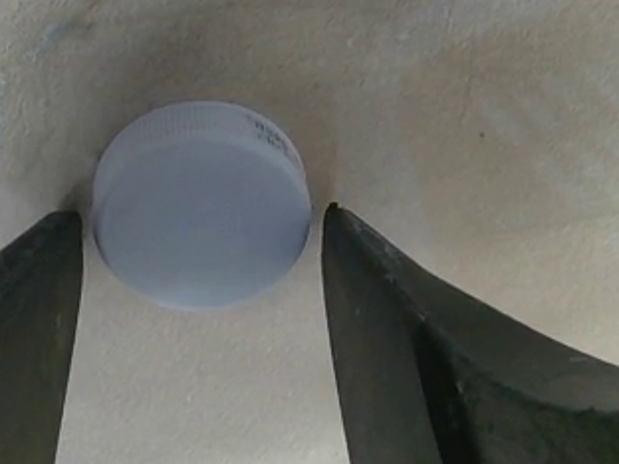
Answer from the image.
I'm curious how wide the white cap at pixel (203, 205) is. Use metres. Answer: 0.039
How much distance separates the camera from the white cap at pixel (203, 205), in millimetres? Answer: 138
